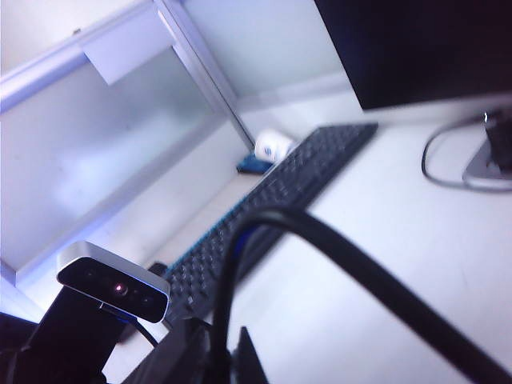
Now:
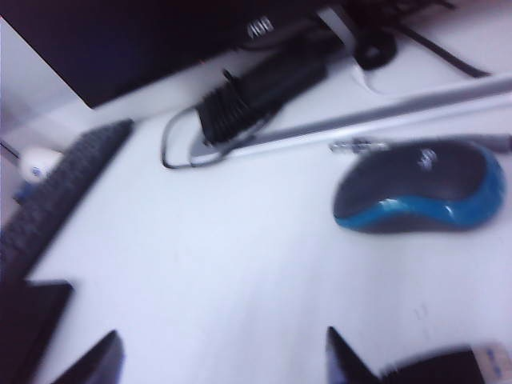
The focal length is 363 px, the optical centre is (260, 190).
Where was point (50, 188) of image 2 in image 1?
[293, 170]
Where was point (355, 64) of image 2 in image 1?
out of view
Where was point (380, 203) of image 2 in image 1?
out of view
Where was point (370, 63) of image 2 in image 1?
out of view
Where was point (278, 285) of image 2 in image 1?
out of view
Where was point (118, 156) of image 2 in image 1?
[361, 155]
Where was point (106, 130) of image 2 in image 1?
[347, 128]
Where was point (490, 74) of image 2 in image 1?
out of view
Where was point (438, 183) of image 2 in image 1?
out of view
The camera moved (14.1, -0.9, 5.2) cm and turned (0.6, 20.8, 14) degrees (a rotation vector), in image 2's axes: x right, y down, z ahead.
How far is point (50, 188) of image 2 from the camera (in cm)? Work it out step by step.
In image 1: (293, 170)
Lens distortion: small
With the camera's turn undone = (293, 170) rotated by (-0.6, -20.8, -14) degrees = (154, 182)
Shift in x = 154 - 50 = 104 px
Pixels from centre = 154 - 260 = -106 px
Depth = (focal length * move right - pixels from centre * move ahead) / shift = (363 * 14.1 - (-106) * 5.2) / 104 = (5118.3 - (-551.2)) / 104 = 5669.5 / 104 = 54.5 cm
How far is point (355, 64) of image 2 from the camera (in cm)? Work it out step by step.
In image 1: out of view, so can't triangulate
Depth by eye ~ 36.4 cm
